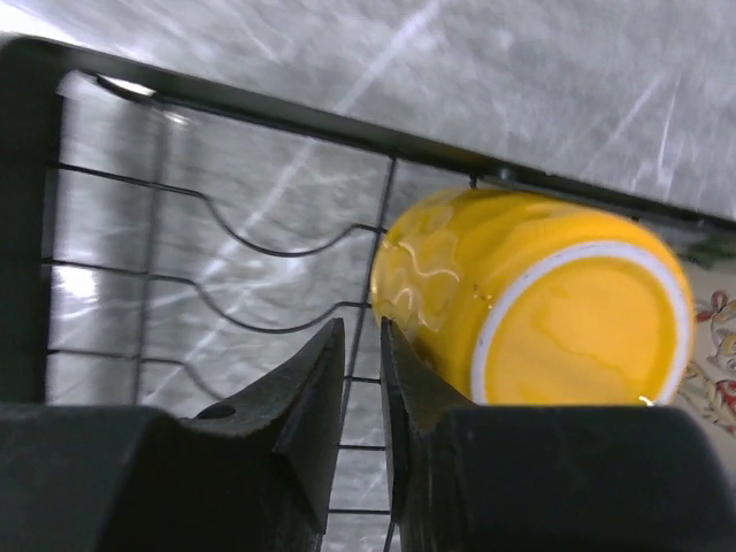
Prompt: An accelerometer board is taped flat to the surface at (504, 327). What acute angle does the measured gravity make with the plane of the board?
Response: Around 84°

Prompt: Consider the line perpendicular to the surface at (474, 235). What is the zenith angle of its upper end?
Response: Around 82°

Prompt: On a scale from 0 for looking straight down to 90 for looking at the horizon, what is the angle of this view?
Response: Around 18°

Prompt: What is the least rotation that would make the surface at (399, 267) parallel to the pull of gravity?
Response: Around 6°

